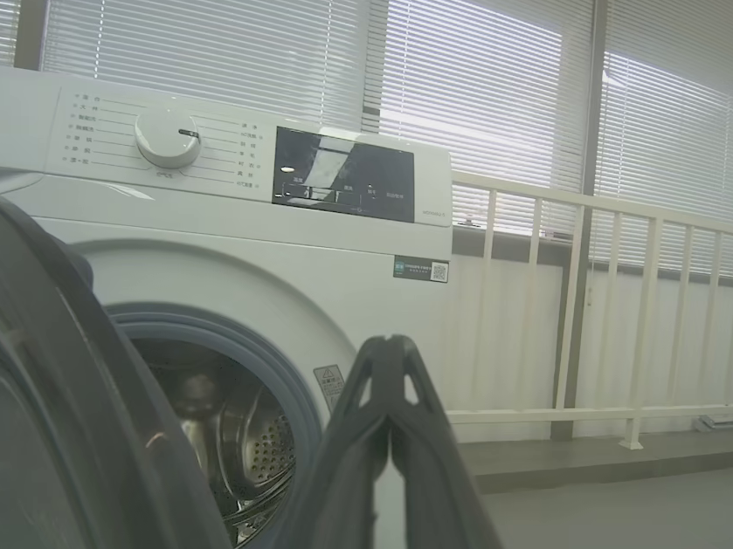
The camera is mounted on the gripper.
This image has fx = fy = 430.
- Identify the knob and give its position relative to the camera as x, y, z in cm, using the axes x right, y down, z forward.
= (-20.7, -15.2, 37.0)
